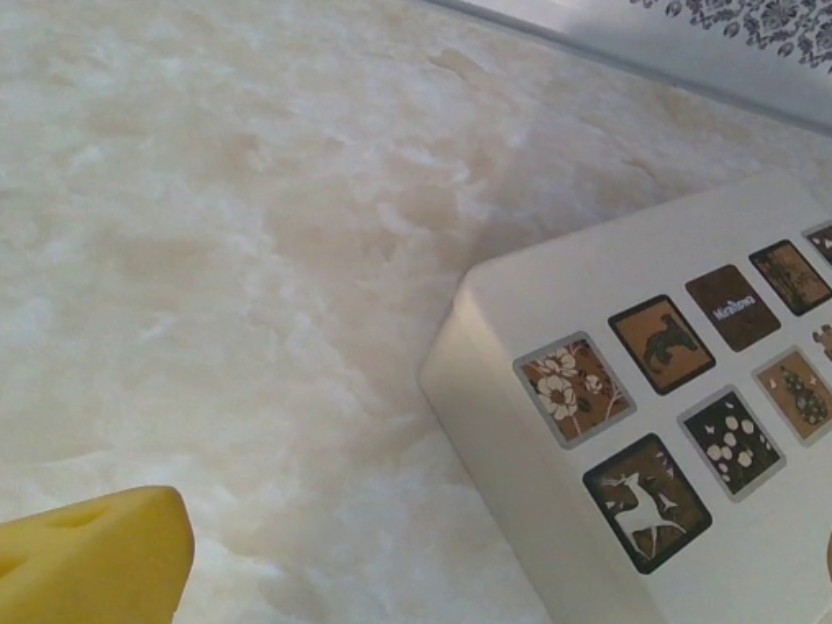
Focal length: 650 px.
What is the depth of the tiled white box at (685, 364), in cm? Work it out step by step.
Real size ≈ 17.6 cm
Endpoints: (604, 224), (824, 606)
Size in pixels = √((824 - 604)² + (606 - 224)²) = 441 px
Distance from the camera = focal length × real size / size in pixels = 650 × 17.6 / 441 = 25.9 cm
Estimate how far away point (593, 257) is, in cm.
28.8
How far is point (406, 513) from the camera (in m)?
0.284
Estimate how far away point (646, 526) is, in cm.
22.6
